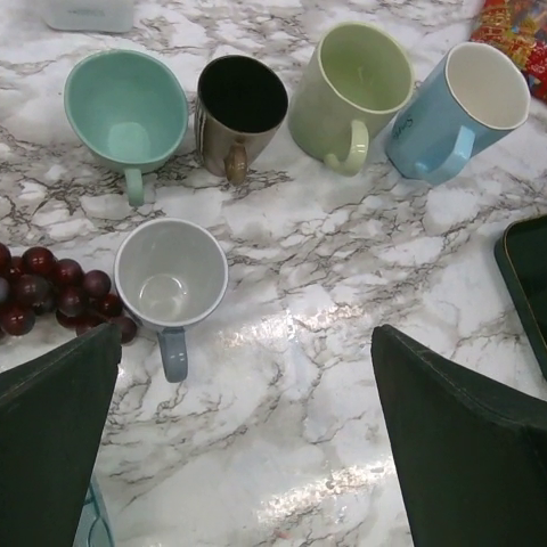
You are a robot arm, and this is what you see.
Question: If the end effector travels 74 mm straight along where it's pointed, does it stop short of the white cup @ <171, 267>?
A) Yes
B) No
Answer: A)

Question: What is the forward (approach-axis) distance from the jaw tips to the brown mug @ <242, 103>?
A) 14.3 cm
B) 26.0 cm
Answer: B)

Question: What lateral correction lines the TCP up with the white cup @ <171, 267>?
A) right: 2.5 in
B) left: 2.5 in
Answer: B)

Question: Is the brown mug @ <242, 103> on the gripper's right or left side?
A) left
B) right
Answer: A)

